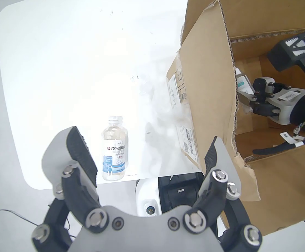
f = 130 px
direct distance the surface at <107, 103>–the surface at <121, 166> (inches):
7.4
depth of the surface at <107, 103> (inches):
15.3
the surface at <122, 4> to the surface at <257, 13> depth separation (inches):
7.1
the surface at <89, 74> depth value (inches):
14.8
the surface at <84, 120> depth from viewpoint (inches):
15.2
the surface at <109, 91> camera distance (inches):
15.2
